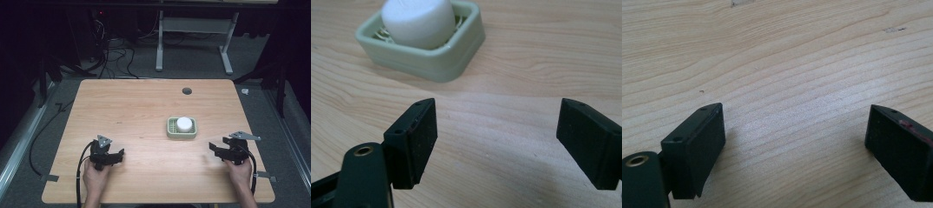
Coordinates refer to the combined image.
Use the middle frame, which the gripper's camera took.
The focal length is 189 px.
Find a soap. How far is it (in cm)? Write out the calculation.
Position in the image: (417, 22)
Endpoints: (384, 24), (454, 24)
Size in the image = 454 − 384 = 70 px
True size ≈ 6.2 cm
Distance = focal length × true size ÷ size in the image = 189 × 6.2 ÷ 70 = 16.7 cm
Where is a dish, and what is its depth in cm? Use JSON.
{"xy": [428, 60], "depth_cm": 16.1}
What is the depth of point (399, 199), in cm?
12.7
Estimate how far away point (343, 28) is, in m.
0.273
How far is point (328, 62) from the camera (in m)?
0.231
